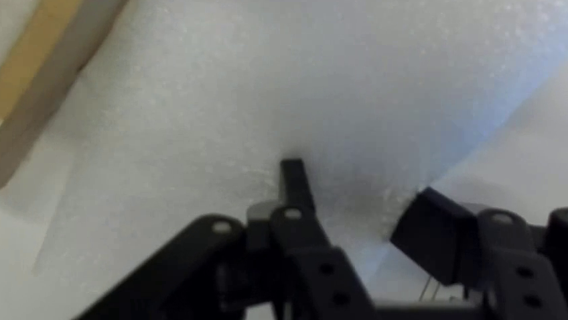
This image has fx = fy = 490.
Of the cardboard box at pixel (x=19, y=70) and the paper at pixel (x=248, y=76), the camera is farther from the paper.
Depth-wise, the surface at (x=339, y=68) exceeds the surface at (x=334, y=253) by 0.06 meters.
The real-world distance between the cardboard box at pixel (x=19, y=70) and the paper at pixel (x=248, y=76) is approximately 0.07 meters.
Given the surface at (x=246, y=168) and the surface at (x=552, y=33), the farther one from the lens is the surface at (x=246, y=168).
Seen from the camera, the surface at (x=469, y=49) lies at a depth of 0.15 meters.
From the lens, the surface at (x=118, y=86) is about 0.17 meters away.
